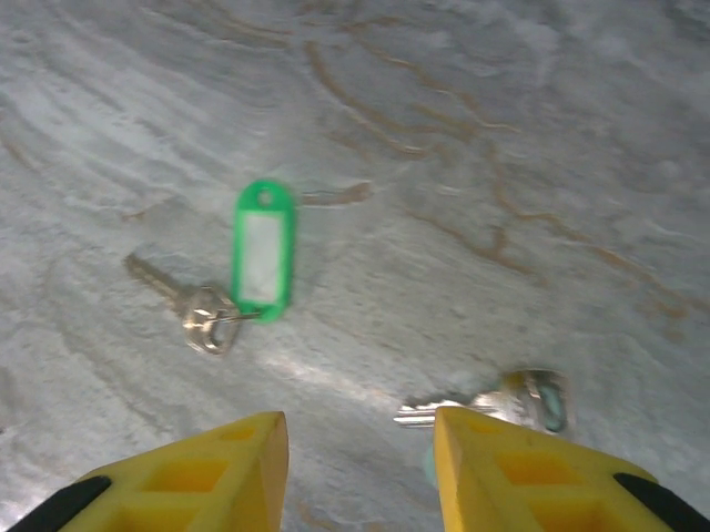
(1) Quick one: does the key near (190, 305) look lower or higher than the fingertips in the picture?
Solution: higher
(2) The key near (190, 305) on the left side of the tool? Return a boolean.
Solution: true
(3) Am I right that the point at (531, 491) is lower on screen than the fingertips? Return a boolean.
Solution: true
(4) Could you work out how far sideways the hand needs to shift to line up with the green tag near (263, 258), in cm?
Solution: 3.3 cm left
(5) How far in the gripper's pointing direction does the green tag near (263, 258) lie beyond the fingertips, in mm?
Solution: 66 mm
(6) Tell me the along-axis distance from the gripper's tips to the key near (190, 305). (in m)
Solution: 0.068 m
